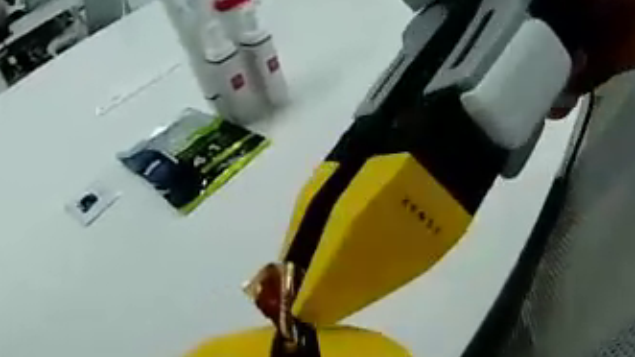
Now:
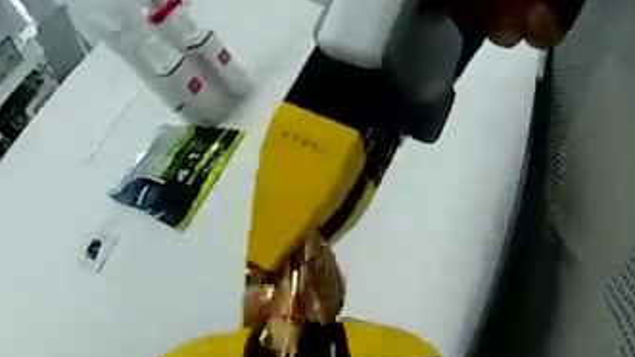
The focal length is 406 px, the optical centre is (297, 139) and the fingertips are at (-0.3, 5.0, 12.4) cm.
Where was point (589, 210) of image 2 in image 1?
[564, 306]
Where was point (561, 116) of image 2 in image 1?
[567, 214]
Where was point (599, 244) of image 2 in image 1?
[562, 339]
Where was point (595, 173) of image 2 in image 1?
[580, 275]
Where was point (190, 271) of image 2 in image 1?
[183, 255]
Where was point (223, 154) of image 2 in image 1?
[244, 155]
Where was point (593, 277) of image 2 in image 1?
out of view
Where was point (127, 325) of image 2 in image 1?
[103, 288]
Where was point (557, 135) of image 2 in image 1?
[559, 230]
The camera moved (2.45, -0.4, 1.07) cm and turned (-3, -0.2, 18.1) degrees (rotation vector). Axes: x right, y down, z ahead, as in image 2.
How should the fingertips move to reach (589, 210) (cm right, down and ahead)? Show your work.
Match in image 1: (564, 306)
Lens distortion: too large to triangulate
Depth by eye: about 17.1 cm
Right of the camera: about 15.5 cm
Down from the camera: about 3.8 cm
From the fingertips = (right, down, depth) - fingertips = (15.5, 3.8, 17.1) - (-0.3, 5.0, 12.4) = (15.8, -1.2, 4.7) cm
Would the fingertips close on that exact spot? no
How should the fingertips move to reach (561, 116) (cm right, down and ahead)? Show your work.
Match in image 1: (567, 214)
Lens distortion: too large to triangulate
Depth by eye: about 22.1 cm
Right of the camera: about 17.0 cm
Down from the camera: about -1.5 cm
From the fingertips = (right, down, depth) - fingertips = (17.0, -1.5, 22.1) - (-0.3, 5.0, 12.4) = (17.3, -6.5, 9.7) cm
Would the fingertips close on that exact spot? no
